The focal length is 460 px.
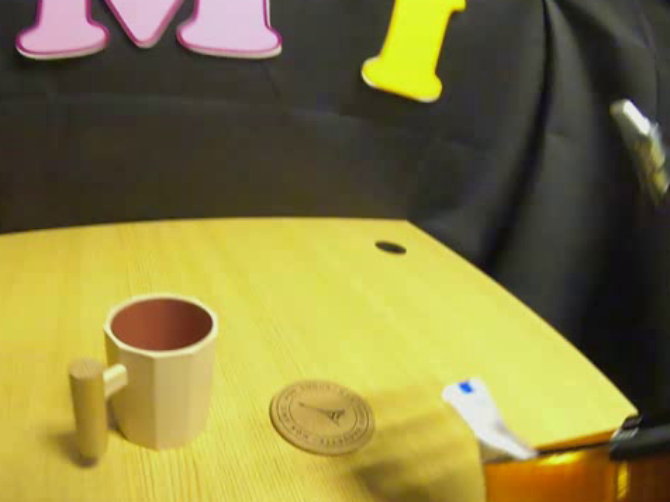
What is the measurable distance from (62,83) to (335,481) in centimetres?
60.4

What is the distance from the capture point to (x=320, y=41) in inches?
24.60

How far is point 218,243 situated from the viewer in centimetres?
62.1

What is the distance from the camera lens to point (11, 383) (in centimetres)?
28.5

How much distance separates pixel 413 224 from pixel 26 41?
2.385 ft

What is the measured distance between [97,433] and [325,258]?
1.494 feet

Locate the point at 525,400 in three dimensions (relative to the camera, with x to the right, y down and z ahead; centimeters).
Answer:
(22.5, 16.1, 45.0)

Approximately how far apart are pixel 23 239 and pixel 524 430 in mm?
694

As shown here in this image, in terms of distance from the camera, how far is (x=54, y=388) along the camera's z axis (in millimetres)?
296

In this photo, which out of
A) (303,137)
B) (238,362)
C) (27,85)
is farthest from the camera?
(303,137)

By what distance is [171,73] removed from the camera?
1.825 feet

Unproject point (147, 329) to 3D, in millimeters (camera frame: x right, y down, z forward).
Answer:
(-133, 62, 296)

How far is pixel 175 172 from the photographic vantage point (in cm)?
63.4

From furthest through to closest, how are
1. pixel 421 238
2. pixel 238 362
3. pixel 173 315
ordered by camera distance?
pixel 421 238
pixel 238 362
pixel 173 315

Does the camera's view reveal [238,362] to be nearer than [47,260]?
Yes

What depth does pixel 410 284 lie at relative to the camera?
0.634 meters

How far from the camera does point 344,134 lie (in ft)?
2.359

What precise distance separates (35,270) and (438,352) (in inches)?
19.34

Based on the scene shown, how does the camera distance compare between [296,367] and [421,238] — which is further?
[421,238]

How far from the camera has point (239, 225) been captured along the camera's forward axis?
70.4cm

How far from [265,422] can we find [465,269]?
1.715ft

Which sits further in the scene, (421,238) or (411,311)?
(421,238)

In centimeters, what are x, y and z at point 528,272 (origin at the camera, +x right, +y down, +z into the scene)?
(41.8, 2.0, 90.4)
